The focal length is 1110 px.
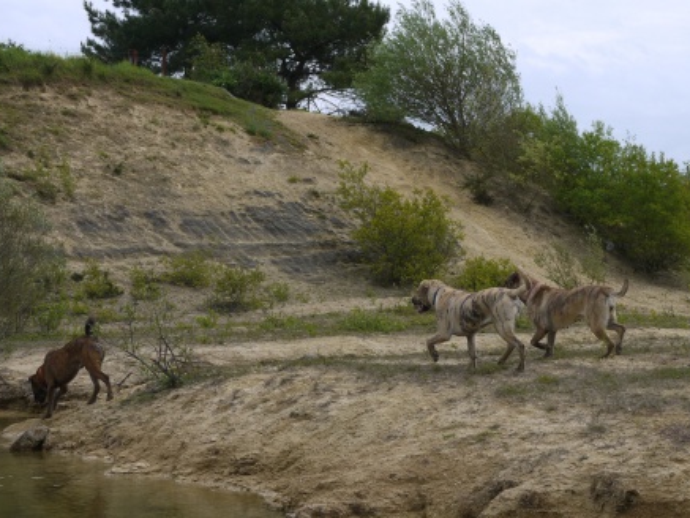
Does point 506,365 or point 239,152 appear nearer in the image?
point 506,365

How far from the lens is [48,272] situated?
24.4m

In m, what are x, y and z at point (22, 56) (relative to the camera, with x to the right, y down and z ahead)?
(-11.09, -6.98, 38.15)

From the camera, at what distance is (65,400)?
613 inches

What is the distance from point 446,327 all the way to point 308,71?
131 feet

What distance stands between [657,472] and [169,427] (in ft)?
20.2

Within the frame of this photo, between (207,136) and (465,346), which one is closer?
(465,346)

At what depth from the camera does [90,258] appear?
28626mm

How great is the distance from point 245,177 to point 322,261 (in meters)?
5.28

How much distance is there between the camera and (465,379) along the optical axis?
11.8 metres

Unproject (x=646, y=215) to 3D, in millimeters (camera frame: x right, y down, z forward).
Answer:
(10201, -1469, 37751)

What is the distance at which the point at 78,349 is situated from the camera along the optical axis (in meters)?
14.7

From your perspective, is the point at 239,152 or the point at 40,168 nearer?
the point at 40,168

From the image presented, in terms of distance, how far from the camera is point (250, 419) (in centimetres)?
1209

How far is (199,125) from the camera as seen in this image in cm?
3863

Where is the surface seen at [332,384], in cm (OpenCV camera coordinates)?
(-14, 140, 1243)

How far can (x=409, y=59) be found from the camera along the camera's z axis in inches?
1652

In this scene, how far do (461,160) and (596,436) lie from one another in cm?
3509

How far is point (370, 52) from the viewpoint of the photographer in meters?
46.3

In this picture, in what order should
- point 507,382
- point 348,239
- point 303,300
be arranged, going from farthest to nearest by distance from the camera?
point 348,239, point 303,300, point 507,382

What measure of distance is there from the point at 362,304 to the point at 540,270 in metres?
10.4

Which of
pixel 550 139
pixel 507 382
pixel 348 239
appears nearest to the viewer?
pixel 507 382

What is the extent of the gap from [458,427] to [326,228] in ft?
79.8
